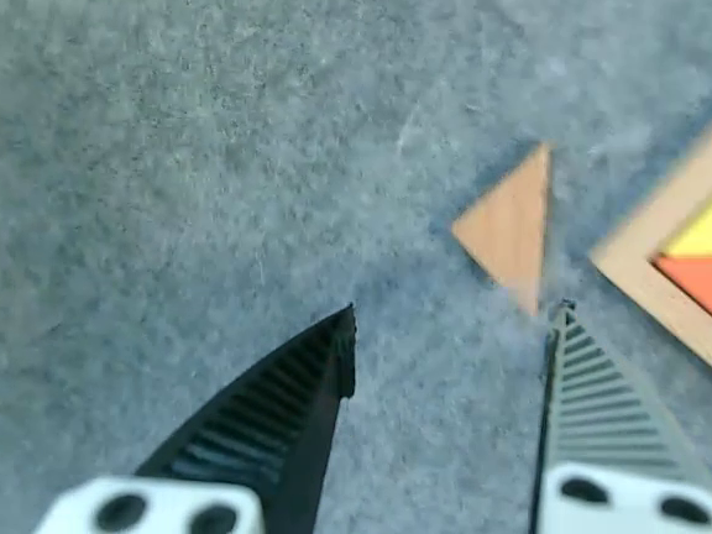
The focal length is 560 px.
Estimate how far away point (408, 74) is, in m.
0.149
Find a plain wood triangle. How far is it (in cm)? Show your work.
Pixel: (503, 228)
Opposite edges: (454, 223), (544, 230)
Size in the image = √((544 − 454)² + (230 − 223)²) = 90 px
Real size ≈ 2.4 cm
Distance = focal length × real size / size in the image = 560 × 2.4 / 90 = 14.9 cm
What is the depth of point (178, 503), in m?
0.073
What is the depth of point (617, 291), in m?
0.152
